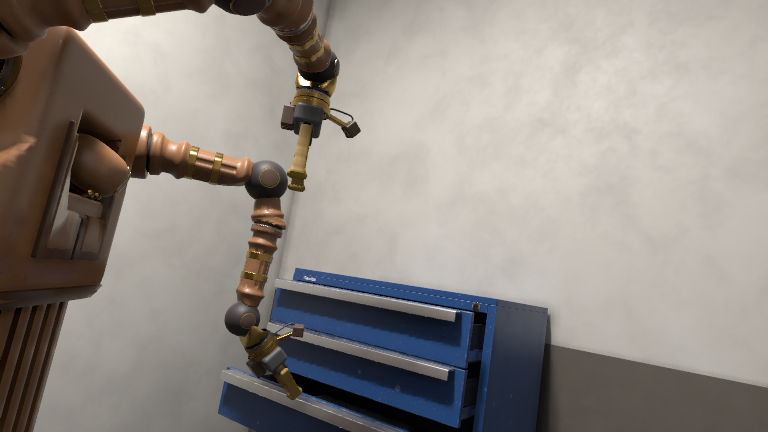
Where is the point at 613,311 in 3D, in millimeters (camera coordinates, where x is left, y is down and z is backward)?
(-685, 285, -1385)

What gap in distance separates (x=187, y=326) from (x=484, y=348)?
1.235 metres

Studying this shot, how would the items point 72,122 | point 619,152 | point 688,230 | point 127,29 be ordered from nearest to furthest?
point 72,122
point 688,230
point 619,152
point 127,29

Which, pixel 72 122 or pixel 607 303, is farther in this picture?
pixel 607 303

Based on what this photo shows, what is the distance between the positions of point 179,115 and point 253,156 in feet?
1.213

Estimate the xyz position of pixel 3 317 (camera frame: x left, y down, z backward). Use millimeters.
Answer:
(467, 125, -570)

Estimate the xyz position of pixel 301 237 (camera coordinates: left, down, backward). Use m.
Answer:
(0.384, 0.100, -2.159)

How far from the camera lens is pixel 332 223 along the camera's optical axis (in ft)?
6.797

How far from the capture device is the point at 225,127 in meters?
1.908

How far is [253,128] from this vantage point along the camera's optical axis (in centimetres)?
202.5

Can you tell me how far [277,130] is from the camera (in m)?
2.137

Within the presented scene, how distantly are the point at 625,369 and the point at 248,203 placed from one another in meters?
1.538

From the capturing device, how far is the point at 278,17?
59.9 cm

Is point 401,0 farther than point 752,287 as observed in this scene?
Yes

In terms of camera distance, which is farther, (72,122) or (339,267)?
(339,267)

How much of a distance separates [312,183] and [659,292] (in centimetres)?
146.7

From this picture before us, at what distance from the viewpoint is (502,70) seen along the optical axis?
1.761 metres

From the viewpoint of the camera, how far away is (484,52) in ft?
5.977

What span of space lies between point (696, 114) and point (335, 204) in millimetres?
1369

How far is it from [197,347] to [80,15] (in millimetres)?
1618

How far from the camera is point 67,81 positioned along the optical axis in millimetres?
571

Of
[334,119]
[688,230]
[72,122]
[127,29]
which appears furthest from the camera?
[127,29]

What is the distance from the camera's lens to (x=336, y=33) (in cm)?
232.1
